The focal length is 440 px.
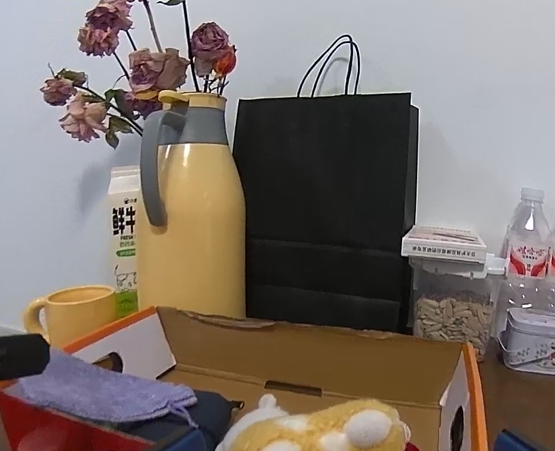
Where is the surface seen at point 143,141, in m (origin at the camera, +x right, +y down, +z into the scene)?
(-0.145, -0.094, 0.459)

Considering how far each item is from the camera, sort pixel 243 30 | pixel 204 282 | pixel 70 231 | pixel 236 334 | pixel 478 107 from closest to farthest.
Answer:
pixel 236 334 < pixel 204 282 < pixel 478 107 < pixel 243 30 < pixel 70 231

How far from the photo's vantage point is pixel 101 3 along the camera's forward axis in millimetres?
532

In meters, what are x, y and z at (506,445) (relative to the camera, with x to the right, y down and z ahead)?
(0.064, 0.060, 0.101)

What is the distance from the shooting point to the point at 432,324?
0.510 m

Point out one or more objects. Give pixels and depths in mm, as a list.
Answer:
- tin (548, 343): 443 mm
- seed jar (452, 307): 497 mm
- purple knitted cloth (106, 391): 316 mm

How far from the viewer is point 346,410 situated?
22.3 centimetres

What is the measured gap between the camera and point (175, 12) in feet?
2.592

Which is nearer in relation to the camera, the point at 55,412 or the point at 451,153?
the point at 55,412

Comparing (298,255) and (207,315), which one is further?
(298,255)

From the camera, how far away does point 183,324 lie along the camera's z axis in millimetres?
459

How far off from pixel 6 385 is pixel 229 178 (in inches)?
13.24

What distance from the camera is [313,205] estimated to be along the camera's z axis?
58.8 centimetres

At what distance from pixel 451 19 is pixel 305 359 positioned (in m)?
0.541

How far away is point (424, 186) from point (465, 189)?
2.37 inches

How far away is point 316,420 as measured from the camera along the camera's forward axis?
0.224 meters

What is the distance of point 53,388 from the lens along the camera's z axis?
0.855 feet
